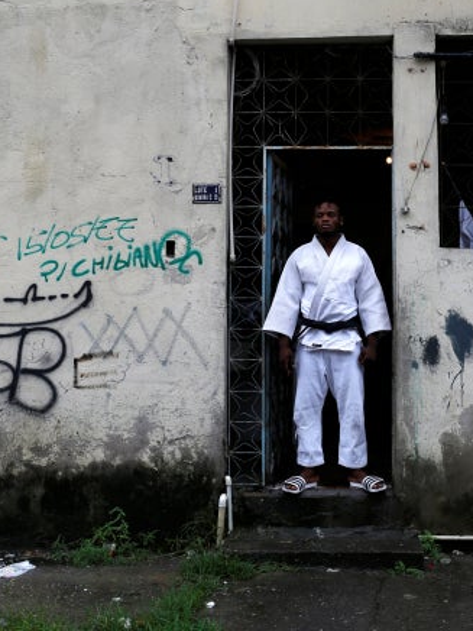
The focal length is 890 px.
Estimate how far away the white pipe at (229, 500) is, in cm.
541.0
